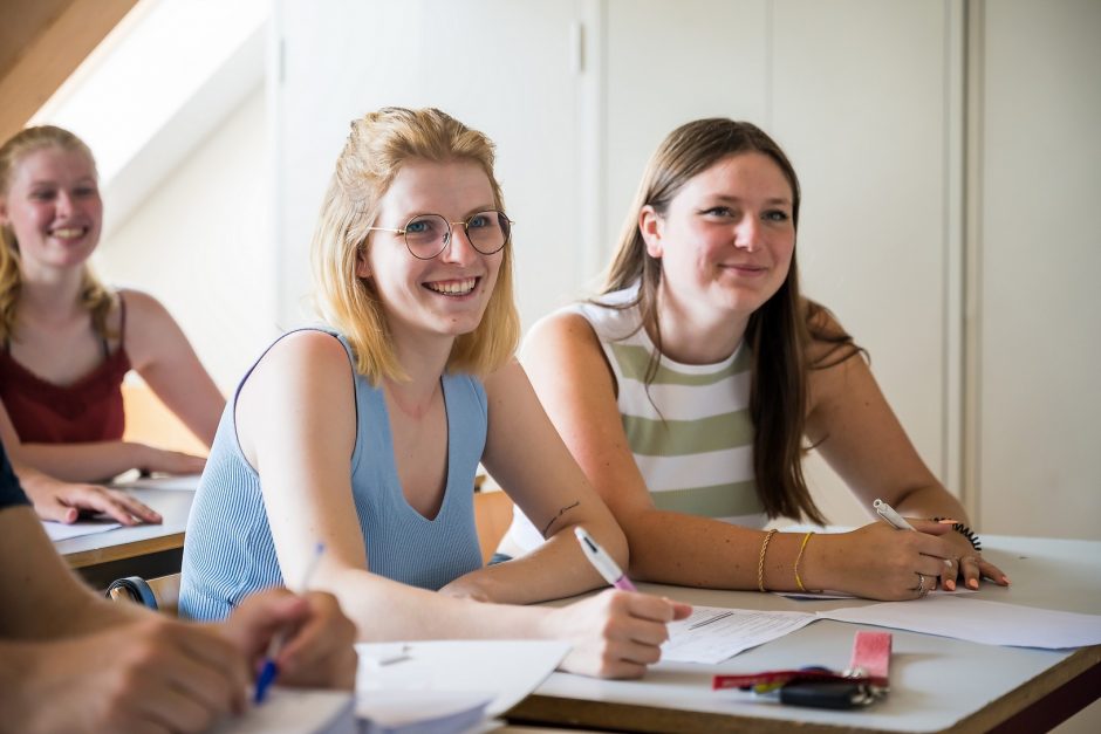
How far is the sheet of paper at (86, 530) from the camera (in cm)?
217.0
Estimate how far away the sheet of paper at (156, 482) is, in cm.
270.5
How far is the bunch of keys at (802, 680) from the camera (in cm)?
119.6
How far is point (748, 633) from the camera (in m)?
1.475
